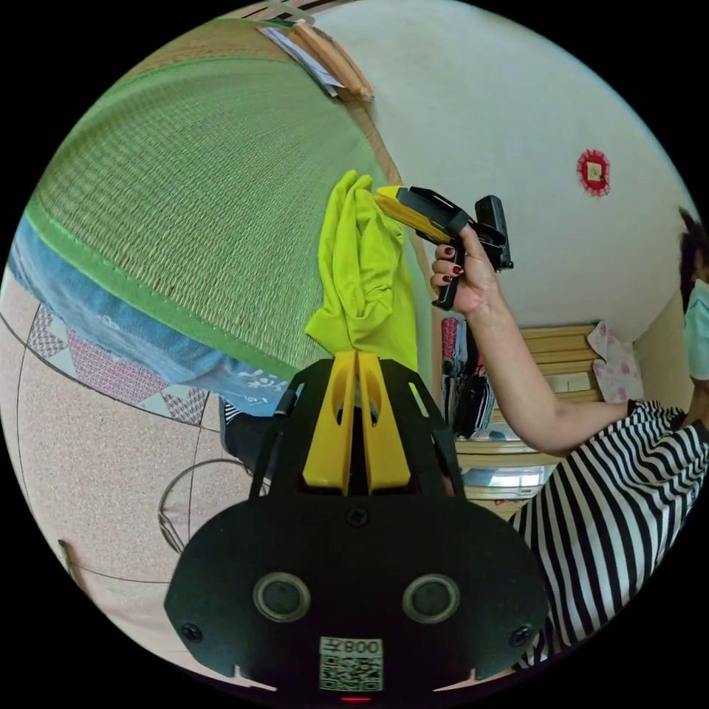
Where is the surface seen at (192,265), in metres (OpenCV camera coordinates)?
(-0.104, -0.060, 0.099)

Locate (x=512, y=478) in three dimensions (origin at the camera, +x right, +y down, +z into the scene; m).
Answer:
(1.292, 0.981, 1.259)

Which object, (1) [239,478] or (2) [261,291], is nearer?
(2) [261,291]

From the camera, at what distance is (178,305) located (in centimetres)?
9.2

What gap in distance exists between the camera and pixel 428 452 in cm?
6.8

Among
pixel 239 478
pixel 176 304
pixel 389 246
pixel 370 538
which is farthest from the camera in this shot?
pixel 239 478

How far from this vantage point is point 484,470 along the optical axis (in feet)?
4.55

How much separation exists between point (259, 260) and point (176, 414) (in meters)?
0.59

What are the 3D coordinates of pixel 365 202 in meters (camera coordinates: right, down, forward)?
(0.014, -0.254, 0.278)

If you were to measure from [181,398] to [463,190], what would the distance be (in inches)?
55.12

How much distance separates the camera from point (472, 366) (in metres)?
1.37

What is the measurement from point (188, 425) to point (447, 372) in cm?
149.4

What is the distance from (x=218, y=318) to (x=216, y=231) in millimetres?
66

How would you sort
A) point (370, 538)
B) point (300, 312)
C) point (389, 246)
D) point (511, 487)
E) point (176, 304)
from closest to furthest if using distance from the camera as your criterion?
1. point (370, 538)
2. point (176, 304)
3. point (300, 312)
4. point (389, 246)
5. point (511, 487)

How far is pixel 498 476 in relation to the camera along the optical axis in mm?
1315

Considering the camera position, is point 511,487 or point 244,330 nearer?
point 244,330

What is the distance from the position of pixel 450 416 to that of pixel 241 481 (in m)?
1.24

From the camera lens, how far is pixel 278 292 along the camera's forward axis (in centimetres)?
16.9

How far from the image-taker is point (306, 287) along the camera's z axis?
203 mm

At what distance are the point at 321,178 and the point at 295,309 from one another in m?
0.23

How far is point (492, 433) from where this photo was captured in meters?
1.42

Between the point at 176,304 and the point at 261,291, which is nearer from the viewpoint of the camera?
the point at 176,304

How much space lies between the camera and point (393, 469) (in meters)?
0.06
